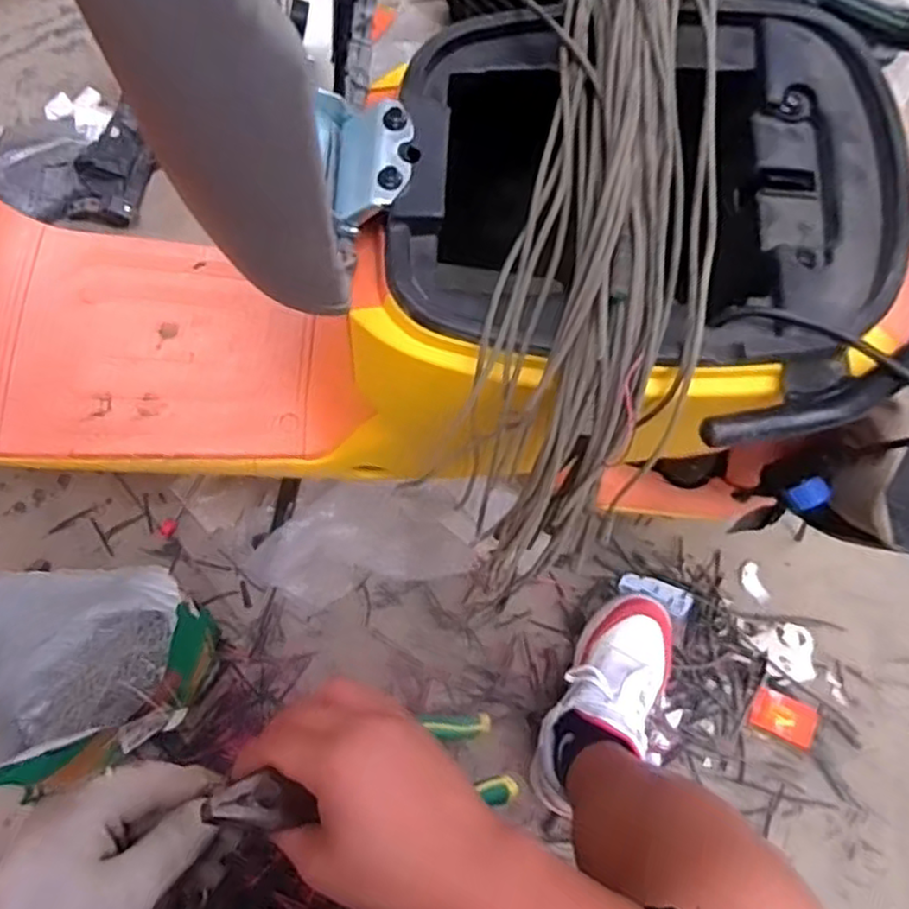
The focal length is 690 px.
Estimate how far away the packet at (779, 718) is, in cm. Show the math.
Endpoints: (751, 702), (816, 732)
True span ≈ 9.0 cm
Span in pixels = √((816 − 751)² + (732 − 702)²) = 72 px
Distance from the camera = focal length × true span / span in pixels = 690 × 9.0 / 72 = 86.2 cm
